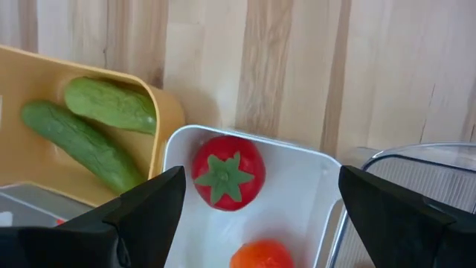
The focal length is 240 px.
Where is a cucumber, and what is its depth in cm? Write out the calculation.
Pixel: (53, 122)
Opposite edges: (72, 158), (94, 129)
Apparent size = √((94 - 72)² + (158 - 129)²) = 36 px
True size ≈ 4.0 cm
Distance from the camera = focal length × true size / apparent size = 240 × 4.0 / 36 = 26.7 cm
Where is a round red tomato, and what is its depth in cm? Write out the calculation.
Pixel: (228, 171)
Opposite edges: (209, 140), (247, 203)
Apparent size = √((247 - 209)² + (203 - 140)²) = 74 px
True size ≈ 6.3 cm
Distance from the camera = focal length × true size / apparent size = 240 × 6.3 / 74 = 20.4 cm
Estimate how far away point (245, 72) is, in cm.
25.4
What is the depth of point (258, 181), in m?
0.207
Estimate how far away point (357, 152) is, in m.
0.240
